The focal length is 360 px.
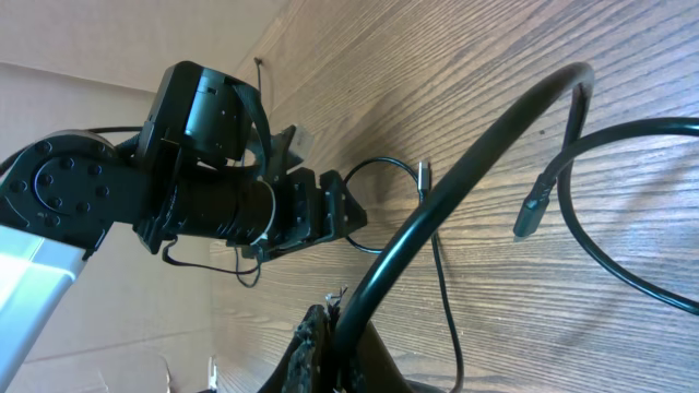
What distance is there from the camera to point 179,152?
246 mm

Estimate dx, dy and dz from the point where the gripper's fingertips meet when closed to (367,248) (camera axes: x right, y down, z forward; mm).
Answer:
(25, 29, 328)

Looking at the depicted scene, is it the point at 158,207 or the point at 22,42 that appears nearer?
the point at 158,207

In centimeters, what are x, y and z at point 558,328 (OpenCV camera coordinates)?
(15.2, 9.6, 25.3)

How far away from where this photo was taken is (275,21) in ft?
2.08

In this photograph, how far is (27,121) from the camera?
0.77 metres

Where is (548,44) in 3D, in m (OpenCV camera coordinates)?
(0.149, -0.111, 0.259)

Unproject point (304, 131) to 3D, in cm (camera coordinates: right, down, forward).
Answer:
(-4.5, -6.7, 37.9)

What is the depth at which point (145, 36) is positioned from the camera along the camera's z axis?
0.67 m

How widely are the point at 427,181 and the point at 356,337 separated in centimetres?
29.2

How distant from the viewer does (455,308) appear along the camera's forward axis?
32.3 cm

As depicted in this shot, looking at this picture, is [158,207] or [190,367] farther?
[190,367]

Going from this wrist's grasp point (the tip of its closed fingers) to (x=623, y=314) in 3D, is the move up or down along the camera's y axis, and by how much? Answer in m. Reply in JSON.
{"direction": "down", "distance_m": 0.042}

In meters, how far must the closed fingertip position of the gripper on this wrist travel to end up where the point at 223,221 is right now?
0.20

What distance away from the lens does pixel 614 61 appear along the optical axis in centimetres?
22.7

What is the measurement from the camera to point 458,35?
0.32m

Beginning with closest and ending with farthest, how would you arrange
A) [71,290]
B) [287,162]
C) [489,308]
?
1. [489,308]
2. [287,162]
3. [71,290]

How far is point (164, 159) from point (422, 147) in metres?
0.23

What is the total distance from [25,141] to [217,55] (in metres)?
0.46

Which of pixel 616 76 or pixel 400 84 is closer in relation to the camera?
pixel 616 76

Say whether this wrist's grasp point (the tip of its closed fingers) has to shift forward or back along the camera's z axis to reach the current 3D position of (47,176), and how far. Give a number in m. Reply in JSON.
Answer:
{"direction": "forward", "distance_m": 0.101}

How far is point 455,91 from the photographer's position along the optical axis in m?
0.32

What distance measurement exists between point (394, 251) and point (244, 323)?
0.76 m

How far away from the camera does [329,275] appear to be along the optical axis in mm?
489

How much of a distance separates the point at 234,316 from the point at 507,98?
0.73m

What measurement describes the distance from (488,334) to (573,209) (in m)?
0.13

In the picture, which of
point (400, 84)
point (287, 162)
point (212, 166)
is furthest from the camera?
point (400, 84)
